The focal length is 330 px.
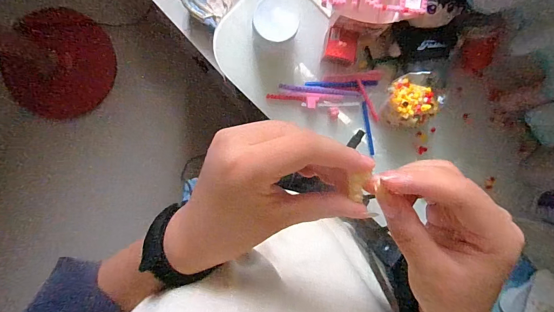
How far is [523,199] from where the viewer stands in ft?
2.01

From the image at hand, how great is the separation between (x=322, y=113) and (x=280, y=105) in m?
0.08

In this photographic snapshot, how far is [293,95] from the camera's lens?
1.999ft

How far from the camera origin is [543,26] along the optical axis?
503mm

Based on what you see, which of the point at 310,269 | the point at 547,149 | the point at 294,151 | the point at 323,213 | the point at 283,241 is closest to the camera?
the point at 294,151

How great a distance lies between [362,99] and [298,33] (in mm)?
170

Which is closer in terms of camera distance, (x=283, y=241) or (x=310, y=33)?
(x=283, y=241)

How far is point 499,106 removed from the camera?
595 millimetres

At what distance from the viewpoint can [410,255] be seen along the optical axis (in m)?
0.20

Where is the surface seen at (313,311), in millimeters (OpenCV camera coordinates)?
(27, 115, 244)

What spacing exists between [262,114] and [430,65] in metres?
0.32

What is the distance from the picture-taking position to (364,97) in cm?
61.5

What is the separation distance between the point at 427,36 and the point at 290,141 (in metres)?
0.50

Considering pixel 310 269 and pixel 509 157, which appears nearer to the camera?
pixel 310 269

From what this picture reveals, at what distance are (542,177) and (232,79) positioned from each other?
22.82 inches

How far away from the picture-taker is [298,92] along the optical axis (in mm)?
608

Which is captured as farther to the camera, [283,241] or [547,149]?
[547,149]

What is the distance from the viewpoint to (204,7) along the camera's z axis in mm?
728

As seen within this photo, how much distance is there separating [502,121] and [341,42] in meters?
0.33

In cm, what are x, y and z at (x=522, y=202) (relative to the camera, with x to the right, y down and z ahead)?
(45.7, 8.7, 61.3)

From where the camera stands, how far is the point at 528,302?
589mm

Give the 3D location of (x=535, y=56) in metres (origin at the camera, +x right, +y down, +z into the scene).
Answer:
(0.416, -0.160, 0.531)

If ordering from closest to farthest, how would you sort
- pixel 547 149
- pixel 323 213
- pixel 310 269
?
pixel 323 213 < pixel 310 269 < pixel 547 149
